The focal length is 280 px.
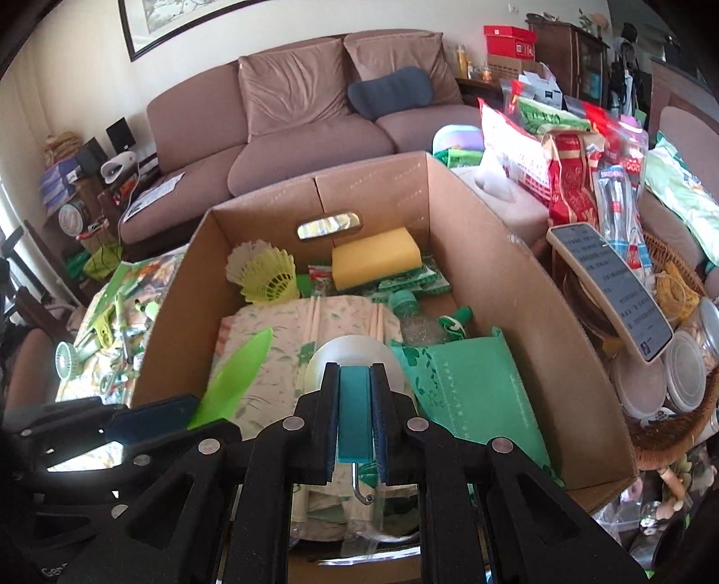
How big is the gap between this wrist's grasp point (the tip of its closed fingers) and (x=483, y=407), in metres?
0.085

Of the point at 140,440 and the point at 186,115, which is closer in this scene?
the point at 140,440

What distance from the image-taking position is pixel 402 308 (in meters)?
0.284

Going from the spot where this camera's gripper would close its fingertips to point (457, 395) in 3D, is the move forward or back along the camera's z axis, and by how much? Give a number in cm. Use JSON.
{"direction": "forward", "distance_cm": 2.2}

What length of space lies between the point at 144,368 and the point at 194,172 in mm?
1196

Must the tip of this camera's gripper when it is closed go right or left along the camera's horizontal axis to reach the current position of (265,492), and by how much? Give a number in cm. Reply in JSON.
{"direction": "left", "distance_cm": 2.2}

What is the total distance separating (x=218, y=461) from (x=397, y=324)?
8.17 inches

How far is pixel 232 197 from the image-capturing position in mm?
936

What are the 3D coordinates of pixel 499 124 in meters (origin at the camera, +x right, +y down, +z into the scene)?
(0.220, -0.260, 0.310)

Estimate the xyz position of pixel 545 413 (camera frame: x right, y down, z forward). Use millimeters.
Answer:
(132, 78, 143)

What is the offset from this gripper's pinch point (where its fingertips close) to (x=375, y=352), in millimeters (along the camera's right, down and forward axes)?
(10, -10, 6)

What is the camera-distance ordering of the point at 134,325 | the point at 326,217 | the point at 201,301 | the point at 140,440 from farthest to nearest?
1. the point at 134,325
2. the point at 326,217
3. the point at 201,301
4. the point at 140,440

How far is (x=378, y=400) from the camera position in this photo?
0.310 feet

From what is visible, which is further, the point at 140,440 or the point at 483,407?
the point at 483,407

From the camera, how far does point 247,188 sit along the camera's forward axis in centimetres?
91.8

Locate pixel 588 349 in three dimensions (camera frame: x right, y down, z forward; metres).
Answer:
(0.122, 0.027, 0.103)

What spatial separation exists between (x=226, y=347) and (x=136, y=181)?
151.2 centimetres

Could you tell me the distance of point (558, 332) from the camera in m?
0.129

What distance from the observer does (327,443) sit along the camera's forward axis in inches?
2.93

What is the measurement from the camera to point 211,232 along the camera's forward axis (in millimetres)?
284

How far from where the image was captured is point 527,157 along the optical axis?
0.941ft

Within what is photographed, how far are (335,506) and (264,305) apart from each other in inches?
7.72

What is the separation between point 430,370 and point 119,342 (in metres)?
0.537

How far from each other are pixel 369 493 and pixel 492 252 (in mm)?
194

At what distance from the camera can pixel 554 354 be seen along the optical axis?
13.4 centimetres

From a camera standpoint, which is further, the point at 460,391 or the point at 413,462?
the point at 460,391

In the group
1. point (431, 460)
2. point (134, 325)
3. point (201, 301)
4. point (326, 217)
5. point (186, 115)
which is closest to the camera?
point (431, 460)
